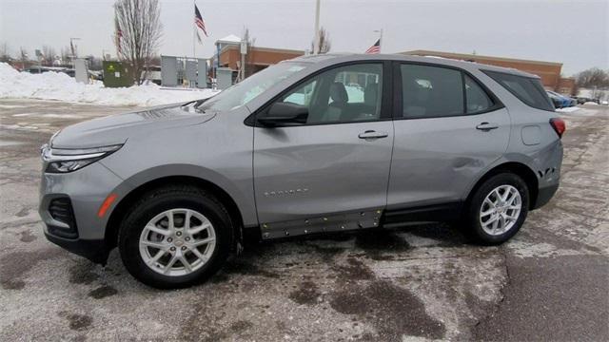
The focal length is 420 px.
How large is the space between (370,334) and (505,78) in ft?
9.13

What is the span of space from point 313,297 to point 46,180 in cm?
201

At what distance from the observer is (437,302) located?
307 cm

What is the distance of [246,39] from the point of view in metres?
43.0

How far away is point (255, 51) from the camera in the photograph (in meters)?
48.2

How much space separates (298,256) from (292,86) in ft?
4.90

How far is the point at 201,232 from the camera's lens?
3062 mm

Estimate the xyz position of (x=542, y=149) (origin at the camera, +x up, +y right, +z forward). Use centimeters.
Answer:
(20, 226, 402)

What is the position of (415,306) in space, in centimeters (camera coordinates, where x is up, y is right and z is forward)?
(-96, 79, 301)

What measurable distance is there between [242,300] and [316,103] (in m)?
1.56

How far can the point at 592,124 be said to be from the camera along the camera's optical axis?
2014 centimetres

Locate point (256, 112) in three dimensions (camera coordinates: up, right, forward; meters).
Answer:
(0.42, -0.35, 3.06)

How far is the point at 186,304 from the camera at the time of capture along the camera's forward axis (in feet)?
9.61

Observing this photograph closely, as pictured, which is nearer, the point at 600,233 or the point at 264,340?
the point at 264,340

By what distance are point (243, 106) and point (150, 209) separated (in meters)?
0.98

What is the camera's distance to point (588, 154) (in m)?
10.3

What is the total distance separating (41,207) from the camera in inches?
115

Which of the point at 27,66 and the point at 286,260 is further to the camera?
the point at 27,66

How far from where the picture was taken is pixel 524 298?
10.4ft

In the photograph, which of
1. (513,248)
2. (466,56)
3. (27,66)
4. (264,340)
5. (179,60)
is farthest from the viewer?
(27,66)

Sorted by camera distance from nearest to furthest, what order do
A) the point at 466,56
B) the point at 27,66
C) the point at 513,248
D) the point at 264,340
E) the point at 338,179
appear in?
the point at 264,340
the point at 338,179
the point at 513,248
the point at 466,56
the point at 27,66

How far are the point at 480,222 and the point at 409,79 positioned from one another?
151 centimetres

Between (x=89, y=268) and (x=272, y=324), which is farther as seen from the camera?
(x=89, y=268)
